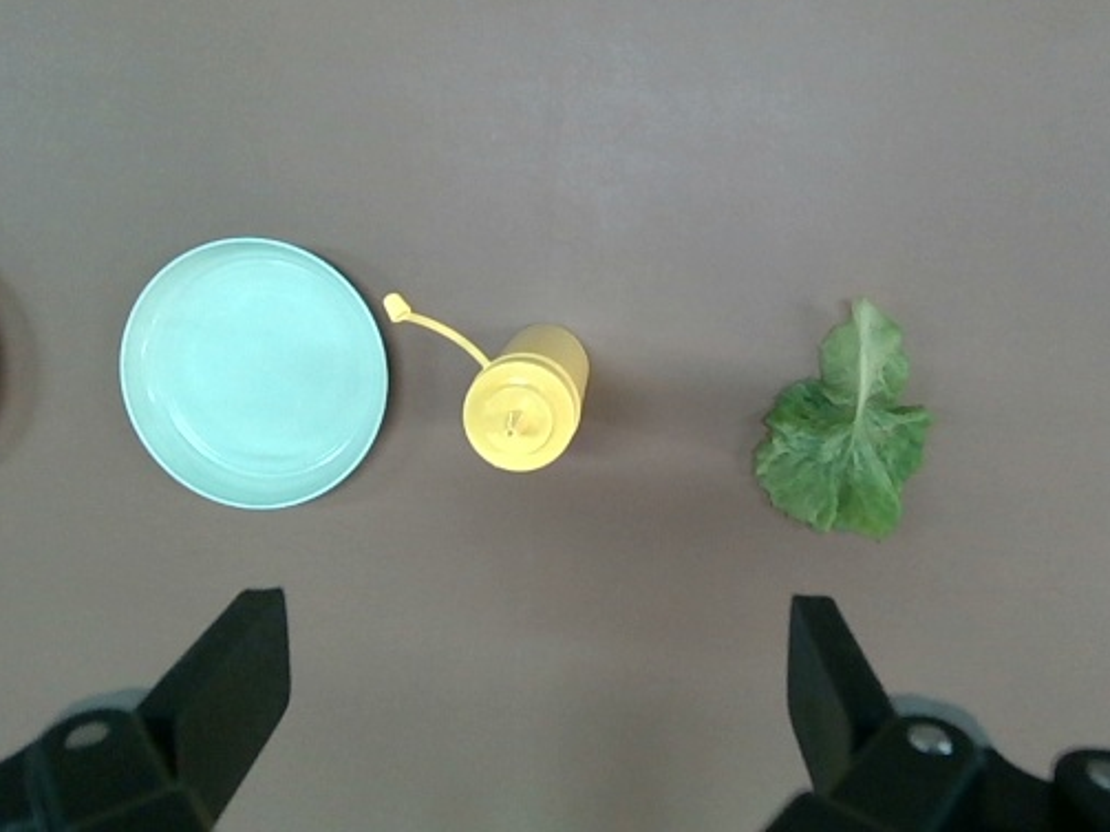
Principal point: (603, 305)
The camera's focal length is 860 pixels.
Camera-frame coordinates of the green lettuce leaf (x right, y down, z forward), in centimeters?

16.8, 10.0, 60.3

